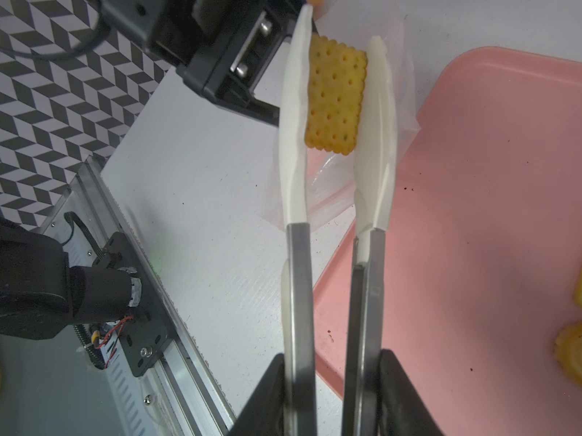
I'd like to know how much farther pixel (533, 96) is than pixel (558, 213) from where the camera is. [cm] Leave out the unit. -> 3.0
Roughly how far is pixel (559, 255) from pixel (533, 96) in the actual scene (cm)? Leave out the unit. -> 12.6
Is pixel (528, 292) out past 30 cm from the camera? True or false? -> False.
How much distance lies between pixel (229, 152) and pixel (31, 377), point to point (cm)? Leave out the unit. -> 45.0
Next: pixel (559, 255) or pixel (31, 377), which is closer to the camera? -> pixel (559, 255)
pixel (229, 152) further from lens than pixel (477, 299)
True or false? -> True.
